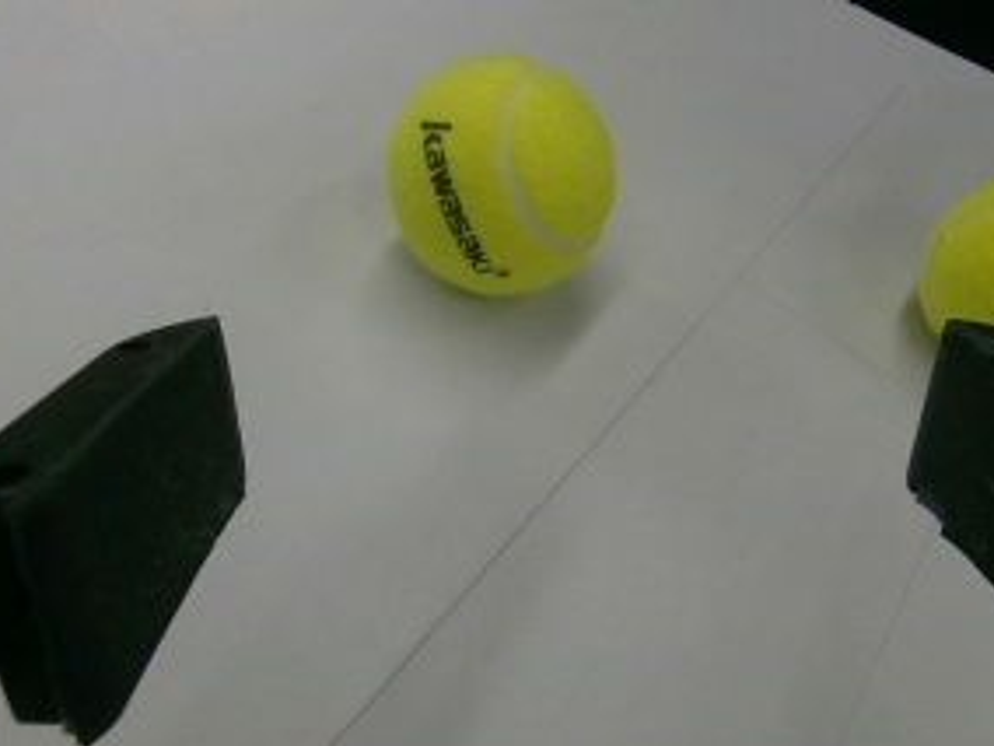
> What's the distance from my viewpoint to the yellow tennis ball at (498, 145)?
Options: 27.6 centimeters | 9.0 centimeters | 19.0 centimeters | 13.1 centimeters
19.0 centimeters
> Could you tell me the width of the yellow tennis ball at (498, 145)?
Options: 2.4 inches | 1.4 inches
2.4 inches
